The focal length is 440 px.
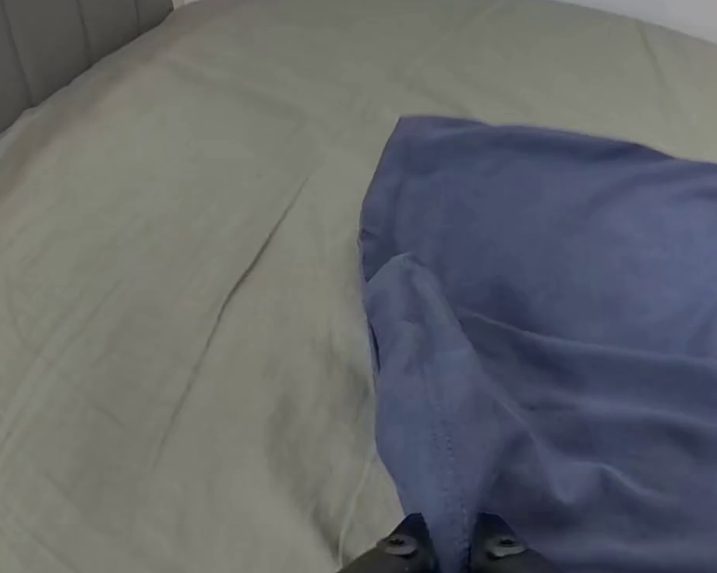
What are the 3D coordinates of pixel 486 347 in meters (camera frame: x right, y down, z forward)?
(0.057, 0.027, 0.190)

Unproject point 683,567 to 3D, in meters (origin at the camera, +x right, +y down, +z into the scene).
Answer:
(0.119, 0.108, 0.113)

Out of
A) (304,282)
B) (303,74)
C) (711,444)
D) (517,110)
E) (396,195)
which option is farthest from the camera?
(303,74)

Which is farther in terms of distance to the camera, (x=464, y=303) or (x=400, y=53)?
(x=400, y=53)

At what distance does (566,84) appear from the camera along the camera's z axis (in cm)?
40.7

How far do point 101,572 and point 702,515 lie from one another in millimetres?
256

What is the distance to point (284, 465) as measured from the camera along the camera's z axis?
0.570 ft

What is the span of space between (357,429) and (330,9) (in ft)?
2.281

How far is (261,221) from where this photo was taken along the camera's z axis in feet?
0.907

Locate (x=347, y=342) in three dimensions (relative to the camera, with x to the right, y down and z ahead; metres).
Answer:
(-0.006, 0.027, 0.211)

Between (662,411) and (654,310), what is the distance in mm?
64

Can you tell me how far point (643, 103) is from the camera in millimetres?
385

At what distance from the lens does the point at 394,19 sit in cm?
57.9

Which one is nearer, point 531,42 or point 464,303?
point 464,303

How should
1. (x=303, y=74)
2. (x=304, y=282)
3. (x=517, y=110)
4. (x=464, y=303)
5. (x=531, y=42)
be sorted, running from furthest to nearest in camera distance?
(x=531, y=42)
(x=303, y=74)
(x=517, y=110)
(x=304, y=282)
(x=464, y=303)

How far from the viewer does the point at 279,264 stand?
25.0cm

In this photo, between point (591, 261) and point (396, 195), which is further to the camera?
point (396, 195)

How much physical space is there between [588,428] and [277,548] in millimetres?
135

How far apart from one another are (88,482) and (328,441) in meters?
0.120

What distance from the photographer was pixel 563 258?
23.2cm

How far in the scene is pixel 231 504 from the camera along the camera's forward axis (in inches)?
6.46

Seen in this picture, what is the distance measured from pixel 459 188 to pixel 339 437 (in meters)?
0.179

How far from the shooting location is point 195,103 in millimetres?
418
